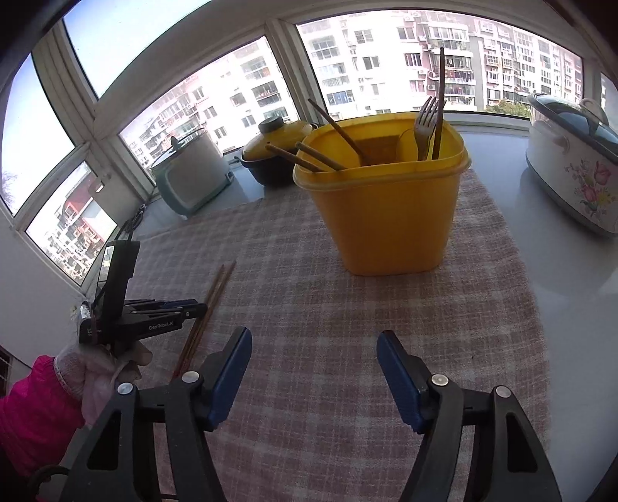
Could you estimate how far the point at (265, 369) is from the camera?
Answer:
The point at (265, 369) sits about 23.3cm away.
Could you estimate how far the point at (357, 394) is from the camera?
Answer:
The point at (357, 394) sits about 19.1cm away.
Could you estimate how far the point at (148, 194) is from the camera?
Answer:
The point at (148, 194) sits about 72.5cm away.
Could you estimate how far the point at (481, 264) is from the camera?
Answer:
The point at (481, 264) sits about 21.9cm away.
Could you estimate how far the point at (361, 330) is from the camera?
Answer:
The point at (361, 330) sits about 22.7cm away.
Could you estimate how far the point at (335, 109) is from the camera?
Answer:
The point at (335, 109) sits about 48.6cm away.
